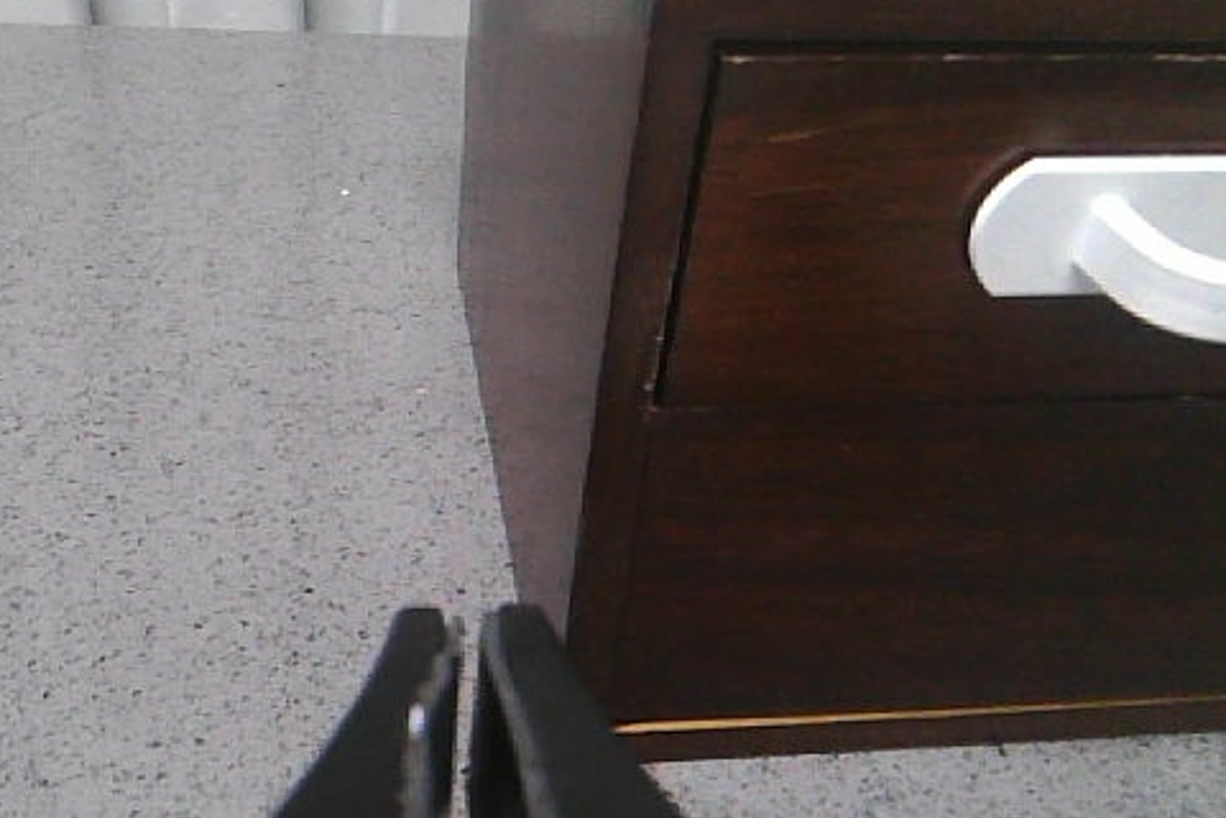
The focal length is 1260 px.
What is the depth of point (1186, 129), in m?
0.238
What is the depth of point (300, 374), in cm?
45.9
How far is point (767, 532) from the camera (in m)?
0.286
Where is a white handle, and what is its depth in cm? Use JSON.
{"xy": [1173, 236], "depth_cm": 24.4}
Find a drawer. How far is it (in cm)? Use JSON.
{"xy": [826, 287], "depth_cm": 24.9}
